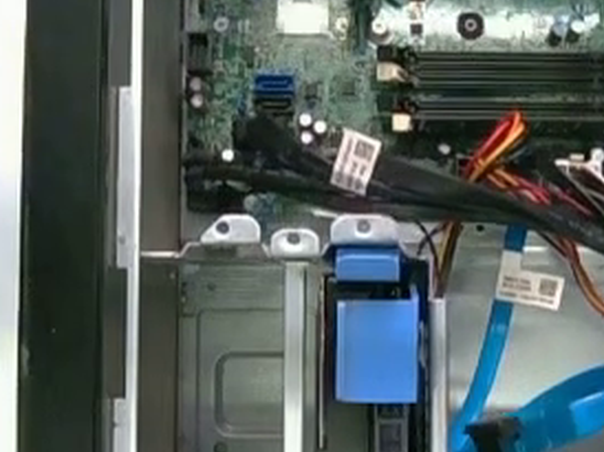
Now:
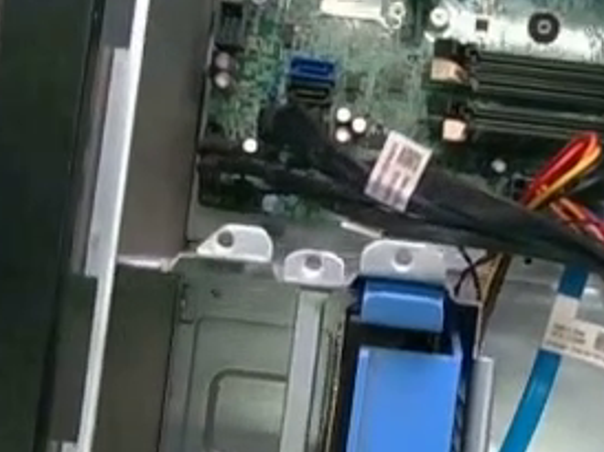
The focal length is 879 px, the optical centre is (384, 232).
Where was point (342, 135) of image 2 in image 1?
[306, 137]
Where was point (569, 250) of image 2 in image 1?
[508, 213]
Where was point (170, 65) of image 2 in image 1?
[154, 93]
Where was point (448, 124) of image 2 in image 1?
[396, 118]
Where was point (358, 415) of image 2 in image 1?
[342, 354]
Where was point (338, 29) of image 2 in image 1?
[292, 46]
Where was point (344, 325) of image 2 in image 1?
[324, 287]
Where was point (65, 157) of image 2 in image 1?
[92, 176]
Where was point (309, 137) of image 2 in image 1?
[278, 142]
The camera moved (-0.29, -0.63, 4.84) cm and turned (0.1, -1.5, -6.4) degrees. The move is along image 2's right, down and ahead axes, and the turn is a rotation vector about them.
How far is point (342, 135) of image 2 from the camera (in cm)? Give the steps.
Match in image 1: (306, 137)
Lens distortion: small
With the camera's turn undone = (306, 137) rotated by (-0.1, 1.5, 6.4) degrees = (340, 132)
Disparity in y = 132 - 135 = -3 px, too small to triangulate
Depth by eye ≈ 31.4 cm
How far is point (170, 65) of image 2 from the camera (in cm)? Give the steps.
Match in image 1: (154, 93)
Lens distortion: small
With the camera's turn undone = (154, 93) rotated by (-0.1, 1.5, 6.4) degrees = (195, 72)
Disparity in x = 195 - 170 = 25 px
Pixels from centre = 195 - 384 = -189 px
Depth = (focal length · move right - pixels from centre · move ahead) / disparity = (879 · (-0.29) - (-189) · 4.84) / 25 = (-254.91 - (-914.76)) / 25 = 659.85 / 25 = 26.4 cm
